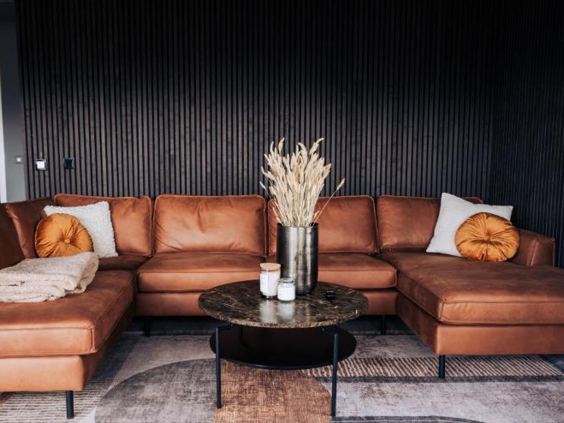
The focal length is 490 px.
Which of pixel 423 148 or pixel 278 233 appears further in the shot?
pixel 423 148

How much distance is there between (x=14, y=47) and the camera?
5.44 meters

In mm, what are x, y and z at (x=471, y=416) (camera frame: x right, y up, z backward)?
(848, -924, -2252)

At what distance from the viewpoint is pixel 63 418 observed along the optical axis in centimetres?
215

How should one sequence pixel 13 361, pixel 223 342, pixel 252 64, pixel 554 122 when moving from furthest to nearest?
pixel 252 64, pixel 554 122, pixel 223 342, pixel 13 361

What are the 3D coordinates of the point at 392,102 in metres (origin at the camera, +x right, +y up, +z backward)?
(0.94, 0.93, -4.26)

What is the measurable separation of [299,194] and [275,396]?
990 millimetres

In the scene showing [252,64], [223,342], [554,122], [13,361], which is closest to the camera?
[13,361]

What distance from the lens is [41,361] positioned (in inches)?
83.1

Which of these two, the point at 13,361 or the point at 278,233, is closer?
the point at 13,361

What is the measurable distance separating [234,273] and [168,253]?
73 cm

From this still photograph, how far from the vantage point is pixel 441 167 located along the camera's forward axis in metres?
4.33

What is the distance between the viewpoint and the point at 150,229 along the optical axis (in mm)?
3761

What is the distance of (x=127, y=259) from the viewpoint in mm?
3485

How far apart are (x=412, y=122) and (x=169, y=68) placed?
2117mm

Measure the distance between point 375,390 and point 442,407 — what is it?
32 centimetres

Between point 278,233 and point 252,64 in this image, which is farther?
point 252,64

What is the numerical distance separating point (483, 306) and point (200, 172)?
2525 mm

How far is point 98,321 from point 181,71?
2.56 meters

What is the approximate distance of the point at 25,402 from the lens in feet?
7.45

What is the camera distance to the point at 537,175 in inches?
143

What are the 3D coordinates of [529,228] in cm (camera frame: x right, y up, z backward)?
(182, -12, -373)

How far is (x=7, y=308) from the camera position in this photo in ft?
7.22
